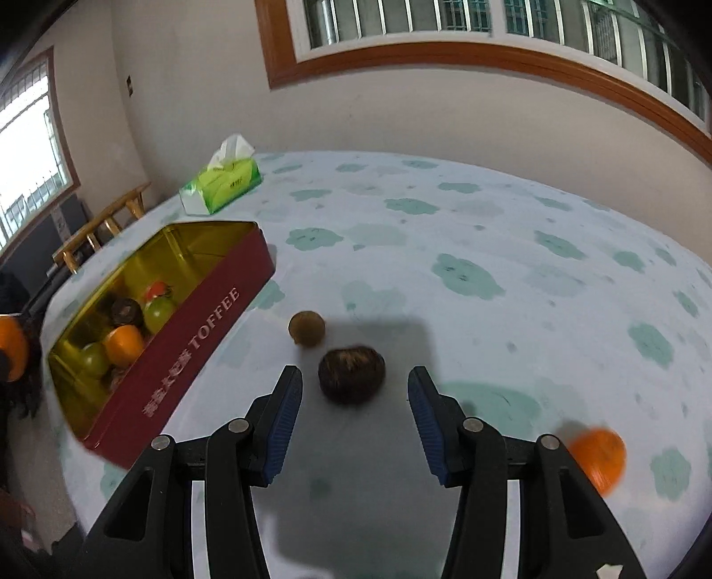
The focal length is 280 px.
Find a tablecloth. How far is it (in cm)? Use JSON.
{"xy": [490, 250], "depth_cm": 24.4}
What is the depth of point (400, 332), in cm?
18.7
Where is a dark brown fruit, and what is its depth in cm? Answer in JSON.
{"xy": [352, 375], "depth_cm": 14.4}
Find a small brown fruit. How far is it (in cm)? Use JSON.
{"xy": [306, 328], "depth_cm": 17.7}
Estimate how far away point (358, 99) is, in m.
0.64
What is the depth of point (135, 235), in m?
0.42
